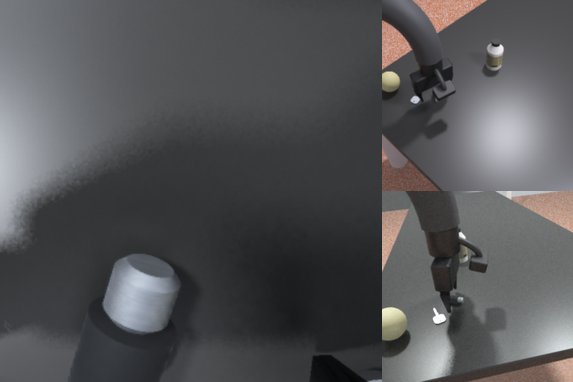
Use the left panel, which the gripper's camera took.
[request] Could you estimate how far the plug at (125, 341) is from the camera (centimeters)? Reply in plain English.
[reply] The plug at (125, 341) appears at a camera distance of 9.4 centimeters.
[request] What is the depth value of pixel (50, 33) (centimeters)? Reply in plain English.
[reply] Pixel (50, 33) has a depth from the camera of 9.4 centimeters.
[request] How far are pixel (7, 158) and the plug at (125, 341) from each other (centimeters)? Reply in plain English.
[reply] The distance separating pixel (7, 158) and the plug at (125, 341) is roughly 4.8 centimeters.
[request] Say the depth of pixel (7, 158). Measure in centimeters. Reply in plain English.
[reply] Looking through the camera, pixel (7, 158) is about 10.0 centimeters away.
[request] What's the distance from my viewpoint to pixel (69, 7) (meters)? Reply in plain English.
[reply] From where the picture was taken, pixel (69, 7) is about 0.093 meters away.
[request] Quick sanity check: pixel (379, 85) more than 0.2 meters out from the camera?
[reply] No
